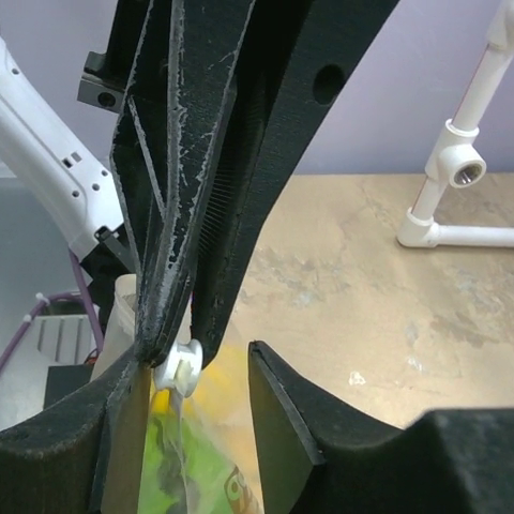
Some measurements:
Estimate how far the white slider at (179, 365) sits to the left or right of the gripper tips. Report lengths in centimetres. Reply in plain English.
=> About 0.5 cm to the left, I think.
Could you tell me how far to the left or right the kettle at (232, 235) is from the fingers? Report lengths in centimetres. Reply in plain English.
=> This image doesn't seem to have a kettle in it.
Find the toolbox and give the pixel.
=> I don't see the toolbox anywhere in the frame.
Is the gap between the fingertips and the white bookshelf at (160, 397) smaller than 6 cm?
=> This image doesn't seem to have a white bookshelf in it.
